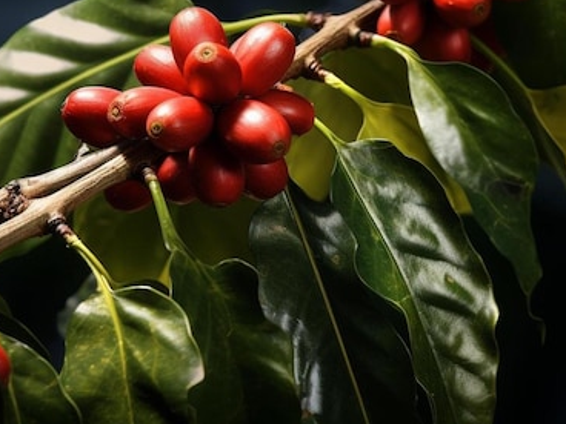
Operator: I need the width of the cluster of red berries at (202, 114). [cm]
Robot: Around 4.5 centimetres, I'd say.
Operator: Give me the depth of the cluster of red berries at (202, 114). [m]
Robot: That's 0.363 metres.
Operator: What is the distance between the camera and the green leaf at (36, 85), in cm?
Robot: About 43.0 centimetres.
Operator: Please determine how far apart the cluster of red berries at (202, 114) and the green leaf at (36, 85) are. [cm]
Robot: That's roughly 8.0 centimetres.
